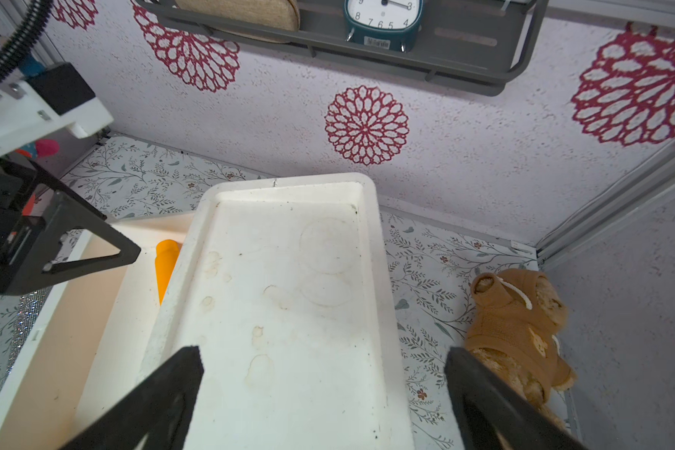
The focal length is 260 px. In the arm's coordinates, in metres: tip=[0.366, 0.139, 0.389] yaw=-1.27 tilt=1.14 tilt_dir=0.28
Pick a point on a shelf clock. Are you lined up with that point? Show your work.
Shelf clock: pixel (381, 16)
Going straight down, the gripper lands at: (318, 402)
Gap right in the image ~ 0.061 m
Gap up in the image ~ 0.319 m
Image right, in the arm's axes = (cos(yaw), sin(yaw)) = (cos(-1.27), sin(-1.27)) = (0.296, -0.955)
Image up, in the arm's axes = (-sin(yaw), cos(yaw)) = (0.955, 0.296)
Move = gap right * image right + gap up * image up = 0.061 * (0.296, -0.955) + 0.319 * (0.955, 0.296) = (0.323, 0.036) m
New position = tip + move = (0.366, 0.139) + (0.323, 0.036) = (0.689, 0.175) m
Distance to move = sqrt(0.323**2 + 0.036**2) = 0.325 m
Lined up (within 0.02 m)? 0.325 >= 0.02, so no
